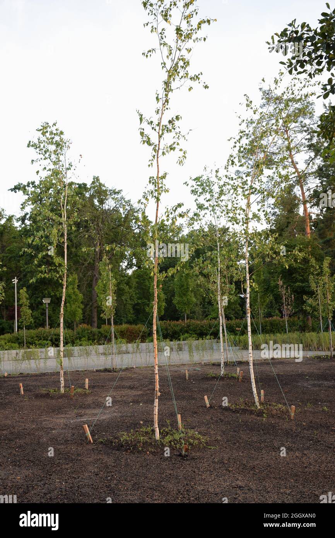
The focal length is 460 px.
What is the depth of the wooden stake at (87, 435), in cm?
673.4
